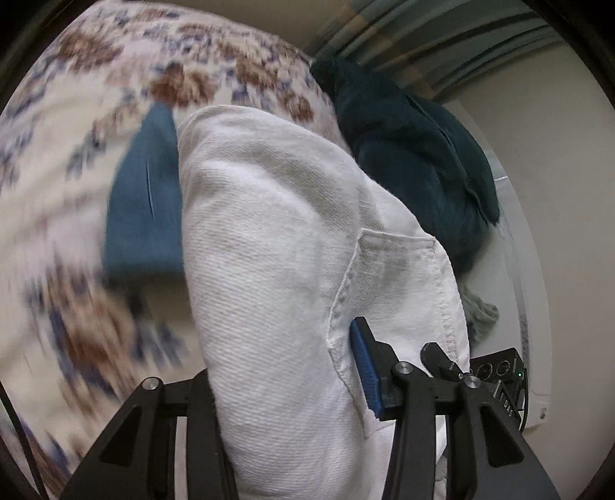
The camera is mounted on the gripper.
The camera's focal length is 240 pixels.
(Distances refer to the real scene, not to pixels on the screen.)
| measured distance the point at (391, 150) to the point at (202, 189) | 0.598 meters. |
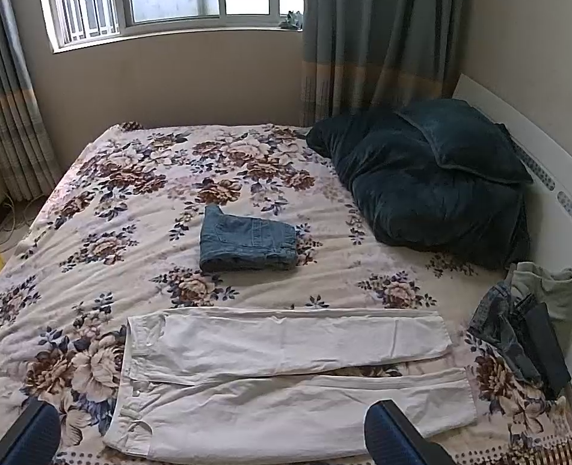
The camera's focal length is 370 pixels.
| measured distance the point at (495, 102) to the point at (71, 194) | 1.833 meters. |
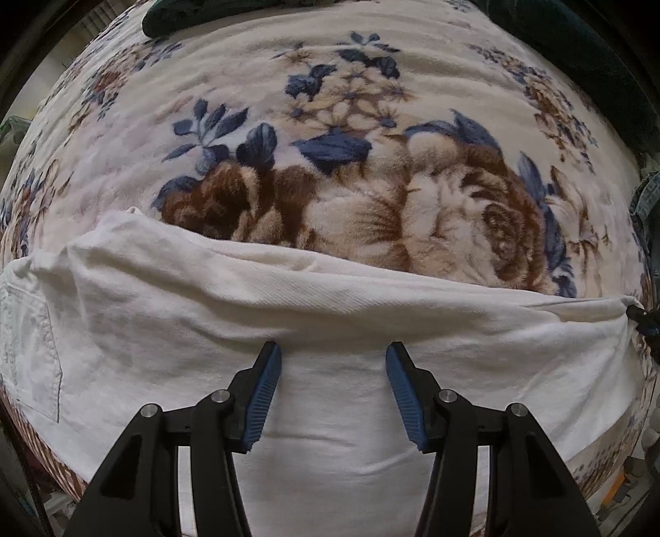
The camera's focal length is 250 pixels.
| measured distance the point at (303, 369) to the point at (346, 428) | 0.042 meters. |
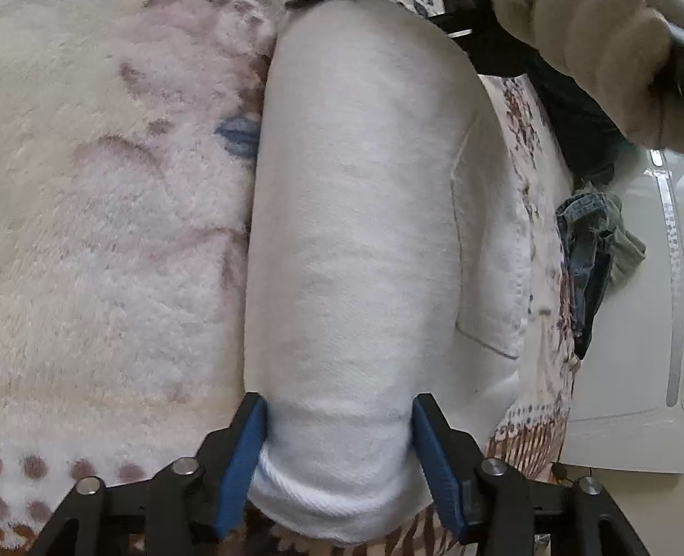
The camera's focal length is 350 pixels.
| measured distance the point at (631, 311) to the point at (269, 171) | 1.042 meters. |
